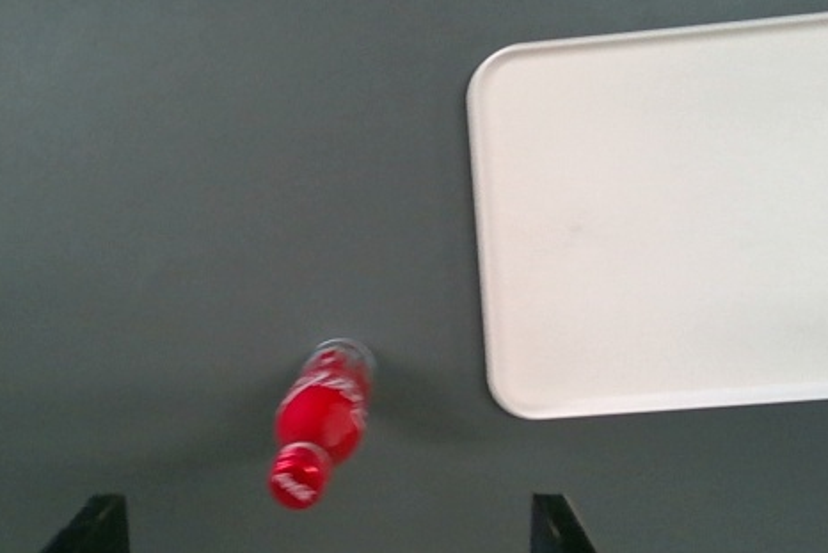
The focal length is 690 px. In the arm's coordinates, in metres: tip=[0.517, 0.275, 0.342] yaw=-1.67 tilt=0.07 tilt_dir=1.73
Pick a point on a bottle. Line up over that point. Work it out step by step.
Bottle: pixel (318, 425)
Spot straight below the gripper: (385, 274)
Gap right in the image: about -0.034 m
Gap up in the image: about -0.066 m
Image right, in the arm's axes = (cos(yaw), sin(yaw)) = (cos(-1.67), sin(-1.67)) = (-0.099, -0.995)
Image up, in the arm's axes = (-sin(yaw), cos(yaw)) = (0.995, -0.099)
Move = gap right * image right + gap up * image up = -0.034 * (-0.099, -0.995) + (-0.066) * (0.995, -0.099) = (-0.062, 0.040) m
Goal = tip + move = (0.517, 0.275) + (-0.062, 0.040) = (0.455, 0.315) m
Distance to move = sqrt((-0.062)^2 + 0.040^2) = 0.074 m
Lined up to begin with (within 0.02 m)? 0.074 >= 0.02, so no
